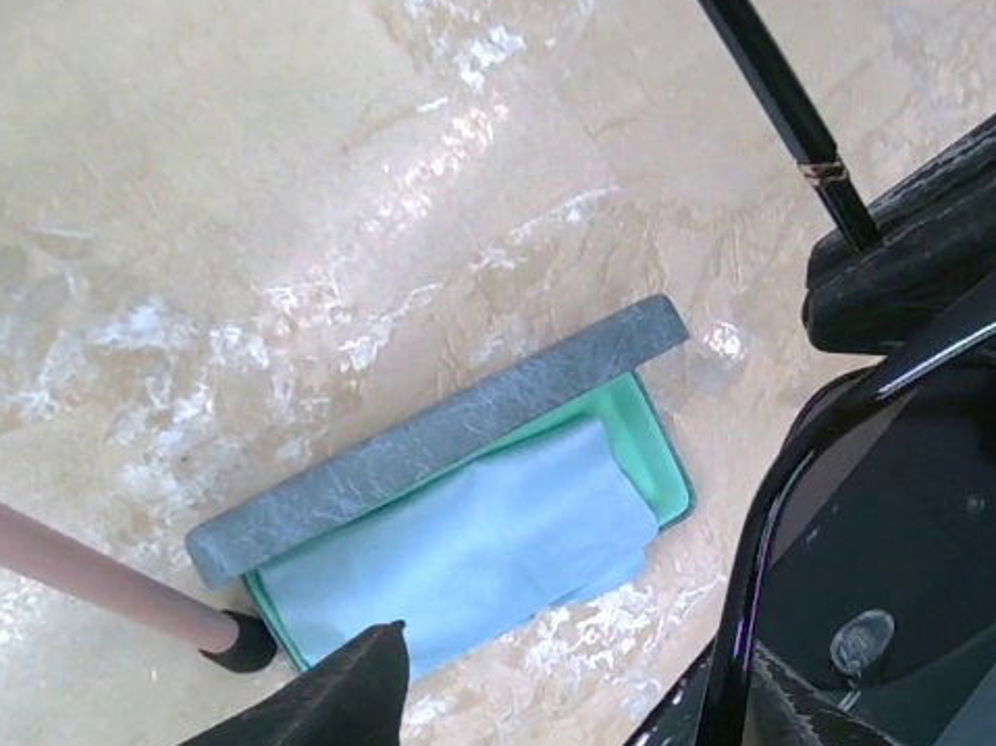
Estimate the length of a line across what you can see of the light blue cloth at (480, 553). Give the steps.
Real size ~ 13.7 cm
Opposite edges: (294, 638), (631, 485)
Size in pixels = sqrt((631 - 294)**2 + (638 - 485)**2) = 370 px
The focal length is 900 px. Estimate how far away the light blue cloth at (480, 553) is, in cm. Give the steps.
Depth = focal length * real size / size in pixels = 900 * 13.7 / 370 = 33.3 cm
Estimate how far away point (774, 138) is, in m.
0.373
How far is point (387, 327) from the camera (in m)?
0.330
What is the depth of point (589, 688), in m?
0.361
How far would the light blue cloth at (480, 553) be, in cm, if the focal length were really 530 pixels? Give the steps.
Depth = focal length * real size / size in pixels = 530 * 13.7 / 370 = 19.6 cm
